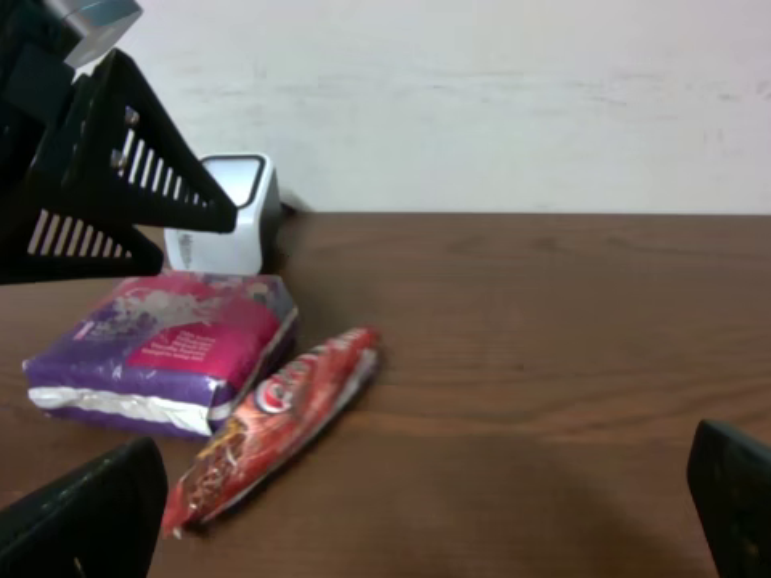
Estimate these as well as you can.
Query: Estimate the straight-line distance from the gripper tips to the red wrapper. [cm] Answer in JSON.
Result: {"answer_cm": 21.1}
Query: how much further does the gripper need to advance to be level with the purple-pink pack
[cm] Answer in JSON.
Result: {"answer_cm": 19.9}
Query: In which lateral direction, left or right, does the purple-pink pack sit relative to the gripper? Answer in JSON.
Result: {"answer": "left"}
